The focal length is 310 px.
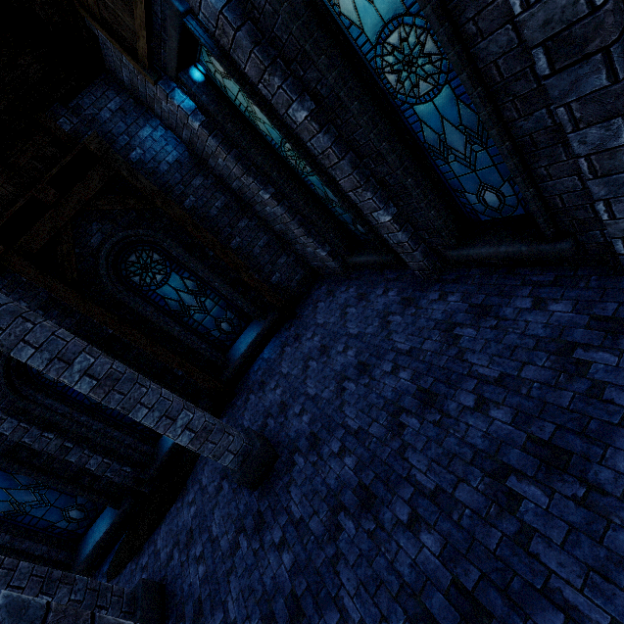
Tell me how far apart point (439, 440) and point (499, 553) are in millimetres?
1176

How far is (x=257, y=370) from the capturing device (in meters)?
8.74

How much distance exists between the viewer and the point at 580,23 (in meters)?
2.00

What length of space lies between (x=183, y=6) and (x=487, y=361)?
6.17 m

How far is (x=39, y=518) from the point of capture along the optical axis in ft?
25.3

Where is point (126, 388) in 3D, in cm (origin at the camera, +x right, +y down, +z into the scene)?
(-269, 111, 456)

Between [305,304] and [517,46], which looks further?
[305,304]

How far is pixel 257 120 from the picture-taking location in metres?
5.91

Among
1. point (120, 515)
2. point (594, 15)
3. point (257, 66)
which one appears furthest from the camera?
point (120, 515)

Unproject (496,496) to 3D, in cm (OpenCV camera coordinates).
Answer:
(177, 177, 300)

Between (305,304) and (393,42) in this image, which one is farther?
(305,304)

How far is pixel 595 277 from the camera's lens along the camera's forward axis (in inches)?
143

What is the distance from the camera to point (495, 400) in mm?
3579

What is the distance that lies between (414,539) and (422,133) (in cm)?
469

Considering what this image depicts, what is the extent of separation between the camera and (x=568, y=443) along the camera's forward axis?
9.40 feet

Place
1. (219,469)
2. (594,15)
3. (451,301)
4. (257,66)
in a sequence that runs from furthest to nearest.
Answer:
1. (219,469)
2. (451,301)
3. (257,66)
4. (594,15)

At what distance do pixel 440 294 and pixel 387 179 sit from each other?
2.09 metres

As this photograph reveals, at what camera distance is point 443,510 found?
3250 millimetres

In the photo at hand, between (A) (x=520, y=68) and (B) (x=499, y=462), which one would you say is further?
(B) (x=499, y=462)

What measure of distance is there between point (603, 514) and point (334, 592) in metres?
2.77

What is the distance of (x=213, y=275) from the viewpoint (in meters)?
8.21

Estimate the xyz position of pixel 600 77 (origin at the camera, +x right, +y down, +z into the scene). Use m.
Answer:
(1.99, -1.61, 2.15)

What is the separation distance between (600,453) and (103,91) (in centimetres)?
1036
